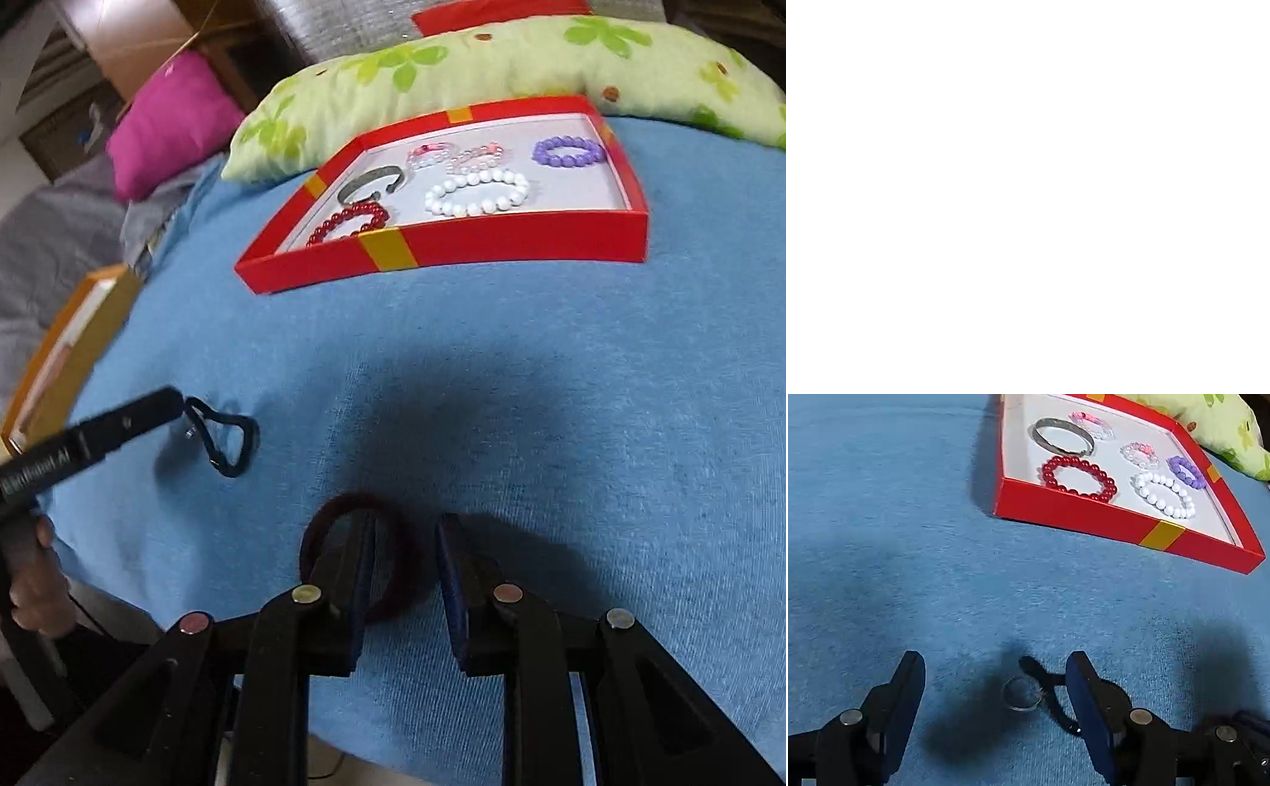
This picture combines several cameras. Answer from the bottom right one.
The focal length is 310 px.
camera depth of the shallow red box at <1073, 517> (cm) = 20
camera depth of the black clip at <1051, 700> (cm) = 15
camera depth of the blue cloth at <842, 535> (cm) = 16
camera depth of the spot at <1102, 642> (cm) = 17
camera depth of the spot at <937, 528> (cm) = 18
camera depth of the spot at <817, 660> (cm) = 12
